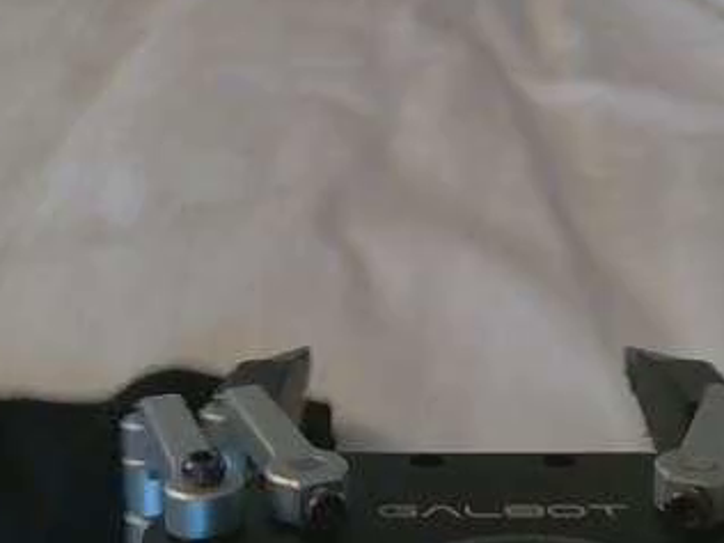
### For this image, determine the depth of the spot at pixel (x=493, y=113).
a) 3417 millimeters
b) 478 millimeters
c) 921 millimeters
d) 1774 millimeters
b) 478 millimeters

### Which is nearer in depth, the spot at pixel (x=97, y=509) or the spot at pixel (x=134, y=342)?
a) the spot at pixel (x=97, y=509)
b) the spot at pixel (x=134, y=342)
a) the spot at pixel (x=97, y=509)

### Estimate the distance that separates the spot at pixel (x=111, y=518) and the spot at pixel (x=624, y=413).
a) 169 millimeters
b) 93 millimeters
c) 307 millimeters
a) 169 millimeters

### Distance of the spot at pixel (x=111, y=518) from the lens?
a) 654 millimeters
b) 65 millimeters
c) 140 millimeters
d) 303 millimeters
d) 303 millimeters

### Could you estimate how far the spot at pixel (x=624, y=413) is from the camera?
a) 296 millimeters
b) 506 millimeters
a) 296 millimeters

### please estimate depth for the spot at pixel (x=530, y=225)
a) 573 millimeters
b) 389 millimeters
b) 389 millimeters

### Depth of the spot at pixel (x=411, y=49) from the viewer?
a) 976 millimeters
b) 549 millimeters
b) 549 millimeters

